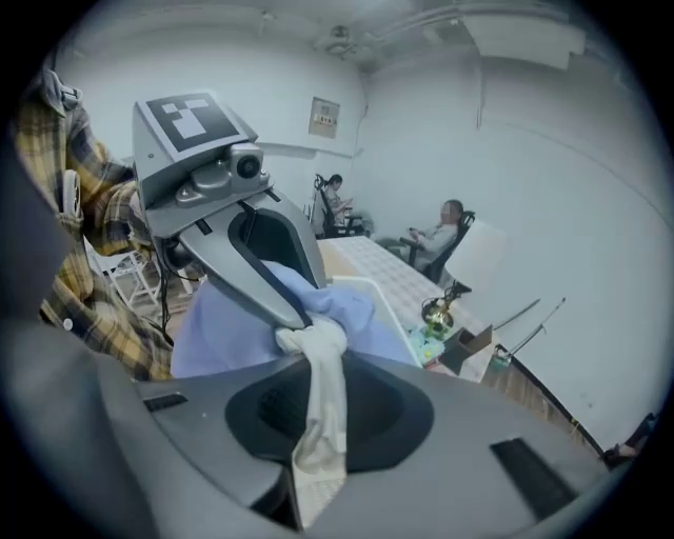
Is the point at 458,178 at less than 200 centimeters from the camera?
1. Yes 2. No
1
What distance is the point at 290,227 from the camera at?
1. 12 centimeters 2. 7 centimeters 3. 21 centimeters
1
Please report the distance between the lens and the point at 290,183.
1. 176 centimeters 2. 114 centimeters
1
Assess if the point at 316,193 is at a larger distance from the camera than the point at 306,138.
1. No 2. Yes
2
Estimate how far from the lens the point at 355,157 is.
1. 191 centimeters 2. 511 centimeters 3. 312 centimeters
1
